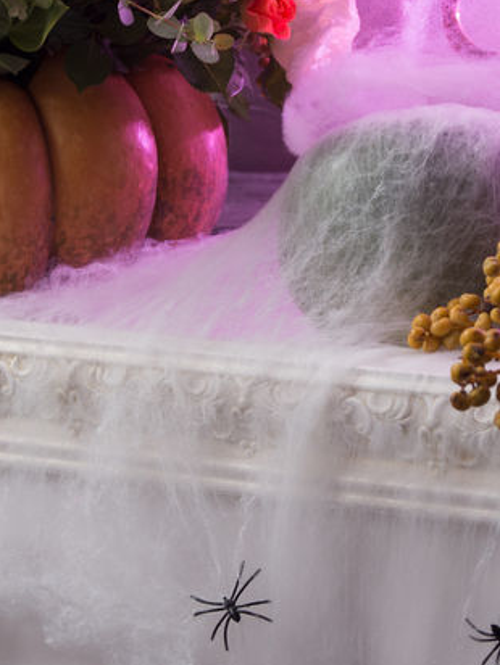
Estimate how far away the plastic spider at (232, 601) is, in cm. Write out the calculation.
Edge pixels: (193, 617), (261, 570)
Real span: about 4.4 cm
Span in the image = sqrt((261 - 193)^2 + (617 - 570)^2) = 83 px
Focal length: about 1780 px
Distance = focal length * real span / span in the image = 1780 * 4.4 / 83 = 94.4 cm
